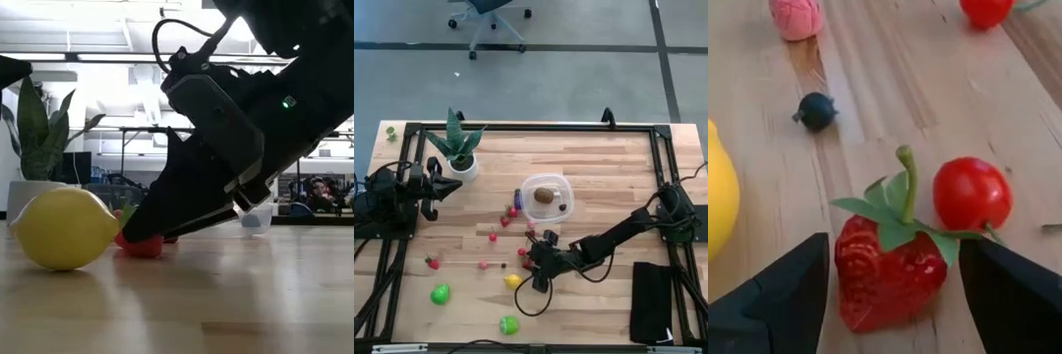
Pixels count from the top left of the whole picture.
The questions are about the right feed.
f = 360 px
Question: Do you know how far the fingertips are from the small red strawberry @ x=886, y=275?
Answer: The fingertips are 1.4 cm from the small red strawberry @ x=886, y=275.

